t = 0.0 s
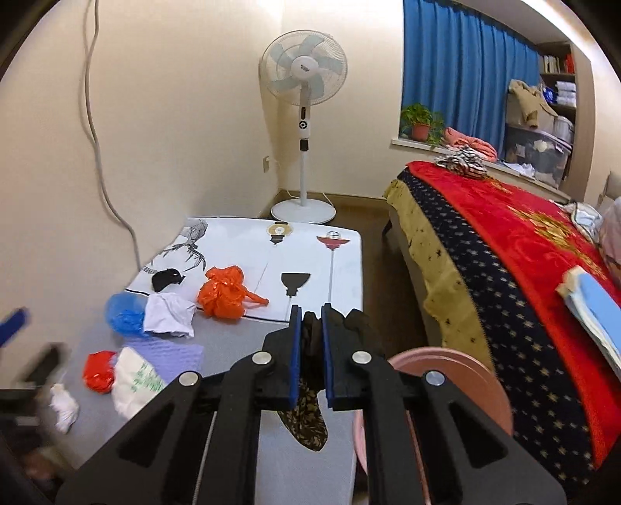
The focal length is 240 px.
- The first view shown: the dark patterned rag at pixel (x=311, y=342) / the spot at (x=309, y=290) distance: 32cm.
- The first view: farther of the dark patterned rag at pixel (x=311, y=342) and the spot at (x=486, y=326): The spot at (x=486, y=326).
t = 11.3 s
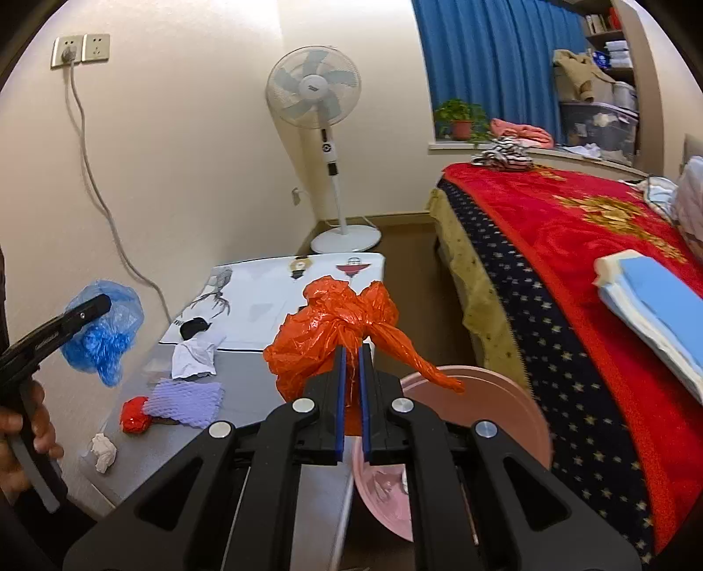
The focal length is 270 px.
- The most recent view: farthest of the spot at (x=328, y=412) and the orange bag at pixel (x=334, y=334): The orange bag at pixel (x=334, y=334).
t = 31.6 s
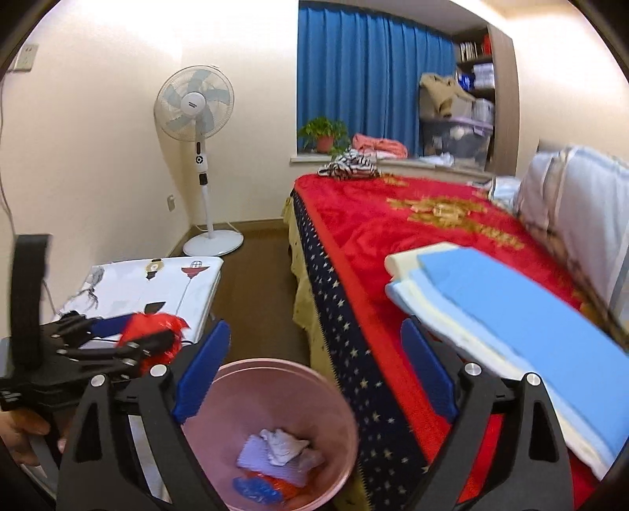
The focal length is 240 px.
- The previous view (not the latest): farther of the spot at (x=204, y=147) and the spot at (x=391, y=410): The spot at (x=204, y=147).
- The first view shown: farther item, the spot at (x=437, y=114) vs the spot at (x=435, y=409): The spot at (x=437, y=114).
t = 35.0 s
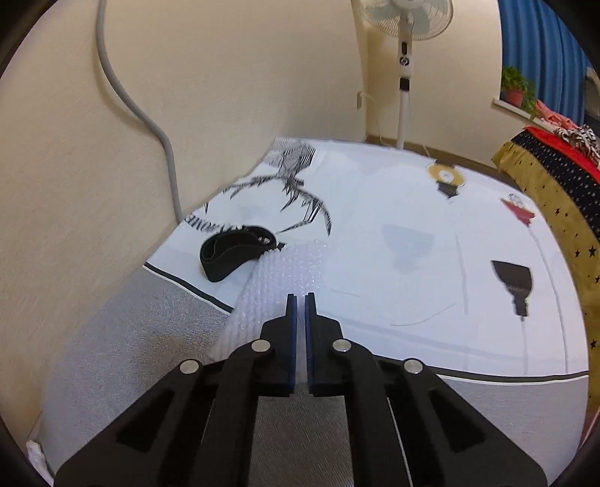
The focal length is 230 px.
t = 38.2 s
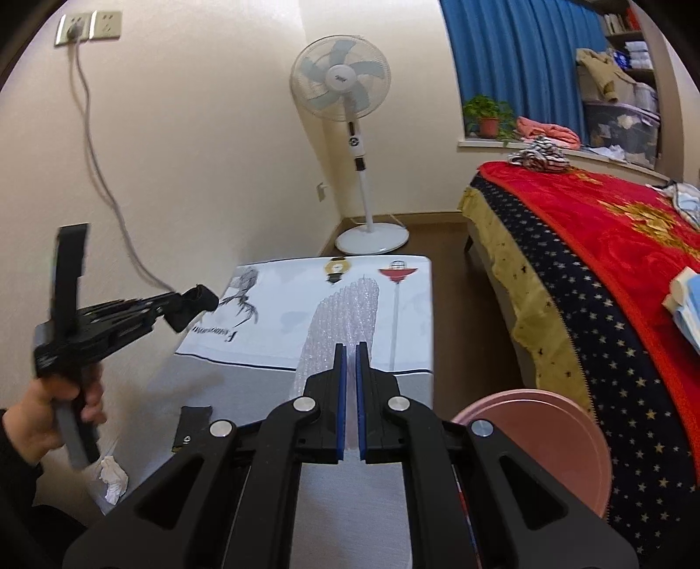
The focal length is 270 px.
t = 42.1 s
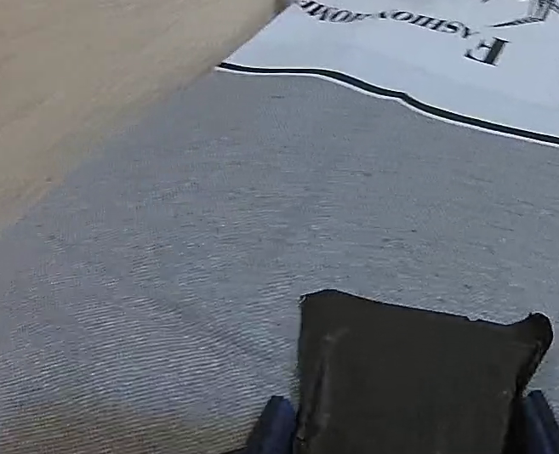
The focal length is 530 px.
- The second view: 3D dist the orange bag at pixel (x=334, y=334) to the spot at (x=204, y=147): 80cm.
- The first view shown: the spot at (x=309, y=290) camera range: 42cm.
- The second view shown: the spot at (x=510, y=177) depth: 68cm.
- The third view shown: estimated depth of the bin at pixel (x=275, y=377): 35cm.
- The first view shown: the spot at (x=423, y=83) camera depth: 152cm.
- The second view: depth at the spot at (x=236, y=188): 84cm.
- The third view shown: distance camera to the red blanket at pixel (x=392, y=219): 50cm.
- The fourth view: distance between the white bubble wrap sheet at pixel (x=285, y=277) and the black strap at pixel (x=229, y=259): 5cm.
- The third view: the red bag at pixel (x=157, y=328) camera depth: 17cm.
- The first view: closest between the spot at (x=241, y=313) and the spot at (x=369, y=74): The spot at (x=241, y=313).
